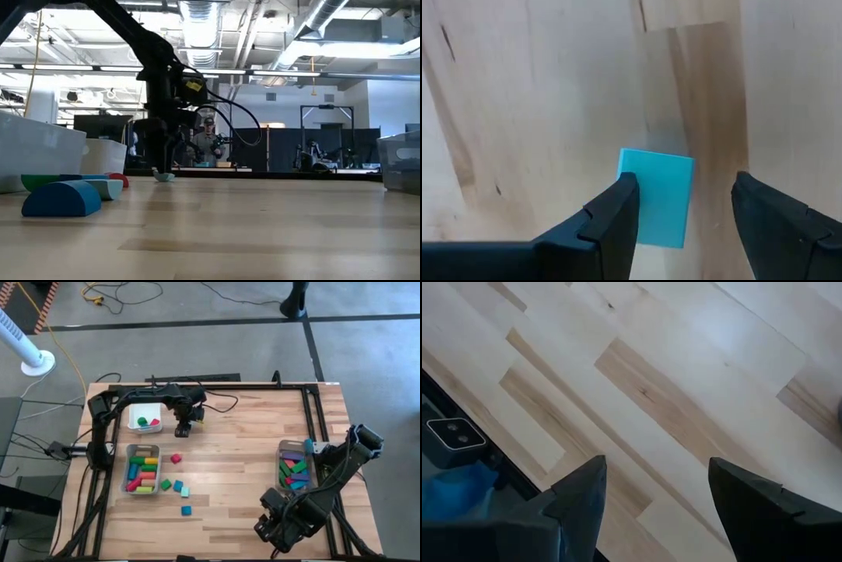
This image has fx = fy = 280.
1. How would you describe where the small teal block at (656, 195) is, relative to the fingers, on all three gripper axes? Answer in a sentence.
For the tool tip to get to the small teal block at (656, 195), move it 0.4 inches left, 0.1 inches down and 0.1 inches back.
